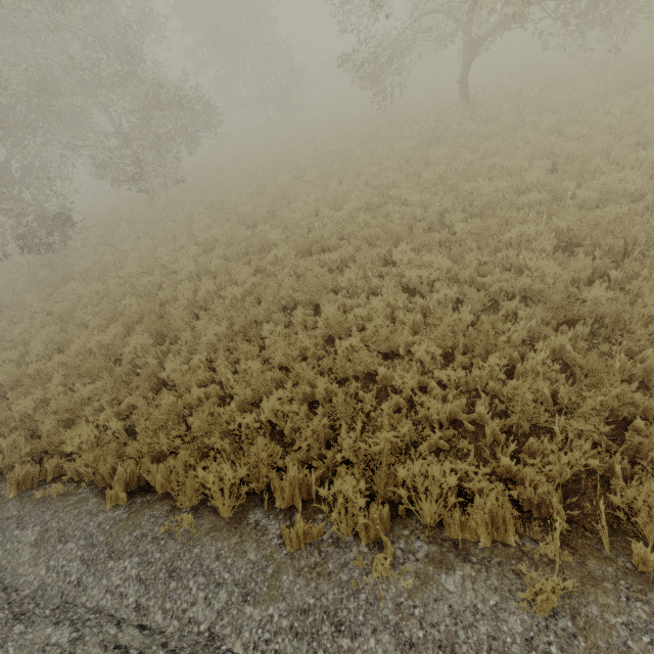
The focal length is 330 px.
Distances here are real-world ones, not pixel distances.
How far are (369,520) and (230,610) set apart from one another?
1.62m

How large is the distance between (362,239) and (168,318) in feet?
17.5

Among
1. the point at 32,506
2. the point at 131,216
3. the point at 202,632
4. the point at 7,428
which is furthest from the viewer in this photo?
the point at 131,216

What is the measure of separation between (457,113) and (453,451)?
607 inches

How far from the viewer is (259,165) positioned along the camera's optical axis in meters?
18.1

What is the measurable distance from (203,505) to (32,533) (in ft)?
8.37

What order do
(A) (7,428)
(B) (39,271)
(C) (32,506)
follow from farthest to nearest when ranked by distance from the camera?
(B) (39,271) → (A) (7,428) → (C) (32,506)

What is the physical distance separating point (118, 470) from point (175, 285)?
6.07 metres

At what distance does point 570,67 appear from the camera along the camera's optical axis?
1430 centimetres

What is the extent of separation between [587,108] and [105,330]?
16483 mm

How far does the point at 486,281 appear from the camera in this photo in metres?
6.02

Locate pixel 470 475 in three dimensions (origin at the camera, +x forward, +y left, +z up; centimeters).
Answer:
(369, -162, -168)

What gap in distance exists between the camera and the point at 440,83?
20.5m

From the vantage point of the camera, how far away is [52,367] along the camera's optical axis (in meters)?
8.45

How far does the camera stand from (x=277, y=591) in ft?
10.7

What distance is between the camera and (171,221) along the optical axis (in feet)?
50.5

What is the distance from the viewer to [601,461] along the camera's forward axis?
356 cm

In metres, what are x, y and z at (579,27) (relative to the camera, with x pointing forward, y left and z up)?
(10.98, -8.50, 10.07)

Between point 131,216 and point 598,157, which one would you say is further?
point 131,216

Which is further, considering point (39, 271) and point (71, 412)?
point (39, 271)

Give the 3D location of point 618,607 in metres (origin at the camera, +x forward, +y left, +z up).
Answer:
(2.55, -2.27, -2.19)

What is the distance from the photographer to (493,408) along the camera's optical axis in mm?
4461

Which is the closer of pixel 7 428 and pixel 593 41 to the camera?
pixel 7 428
